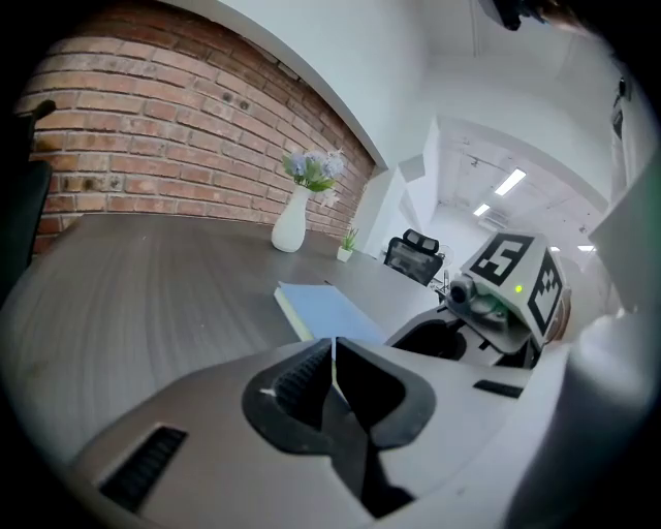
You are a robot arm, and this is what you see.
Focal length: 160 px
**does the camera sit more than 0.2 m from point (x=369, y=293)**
yes

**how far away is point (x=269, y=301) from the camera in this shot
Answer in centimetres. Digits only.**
24.4

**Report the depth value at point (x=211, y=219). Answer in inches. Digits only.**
18.9

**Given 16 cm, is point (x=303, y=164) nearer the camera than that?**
no

